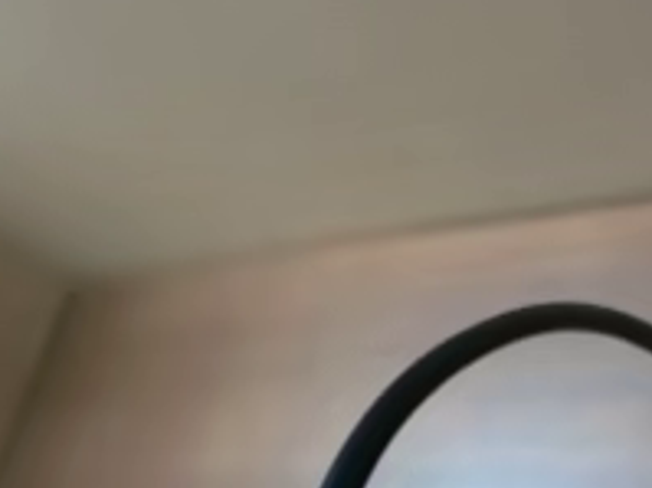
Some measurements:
closer to viewer point (x=299, y=460) vs point (x=31, y=296):
point (x=299, y=460)
Euclidean point (x=578, y=371)–point (x=391, y=312):
17.9 cm
estimated depth of point (x=329, y=126):
73.0 cm
nearest pick (point (x=391, y=312), point (x=578, y=371)):
point (x=578, y=371)
point (x=365, y=122) → point (x=31, y=296) length:
57.6 cm
point (x=329, y=126) to point (x=299, y=460) dist:
25.1 cm
measured depth of point (x=365, y=122):
71.2 cm
